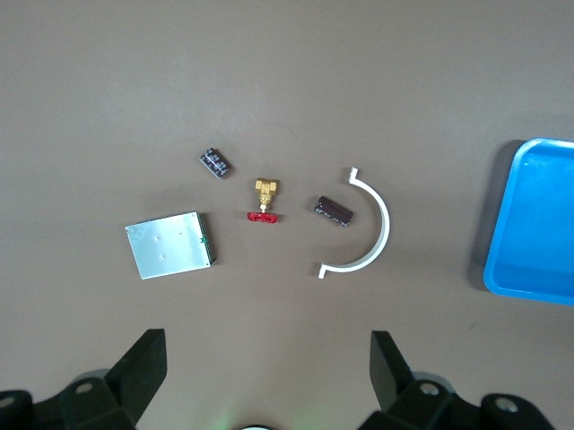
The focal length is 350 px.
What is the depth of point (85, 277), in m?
0.66
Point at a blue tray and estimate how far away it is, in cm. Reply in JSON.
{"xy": [537, 268], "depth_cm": 60.2}
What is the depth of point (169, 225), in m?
0.59
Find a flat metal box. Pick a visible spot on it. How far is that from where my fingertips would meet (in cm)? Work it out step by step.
Where the fingertips would meet: pixel (268, 350), depth: about 16.4 cm
Flat metal box: pixel (171, 245), depth: about 59.3 cm
Ahead = object depth - fingertip depth = 59.3 - 16.4 = 42.9 cm
Right of the fingertips: about -19.1 cm
Down from the fingertips: about -1.8 cm
Distance = sqrt(ahead^2 + right^2 + down^2) = sqrt(42.9^2 + (-19.1)^2 + (-1.8)^2) = 47.0 cm
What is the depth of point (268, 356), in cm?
66.7
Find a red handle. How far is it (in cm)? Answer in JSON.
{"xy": [262, 218], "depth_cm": 57.2}
